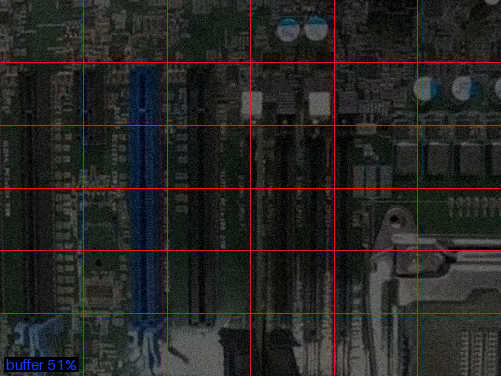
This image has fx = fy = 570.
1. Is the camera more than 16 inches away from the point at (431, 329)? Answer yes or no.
No
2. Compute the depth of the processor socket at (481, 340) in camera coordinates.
7.8 inches
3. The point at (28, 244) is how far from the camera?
8.2 inches
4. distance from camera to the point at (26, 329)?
7.9 inches
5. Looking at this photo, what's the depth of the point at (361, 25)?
7.8 inches
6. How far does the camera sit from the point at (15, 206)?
8.2 inches
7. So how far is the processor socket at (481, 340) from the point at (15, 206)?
6.9 inches
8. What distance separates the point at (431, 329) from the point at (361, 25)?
4.3 inches
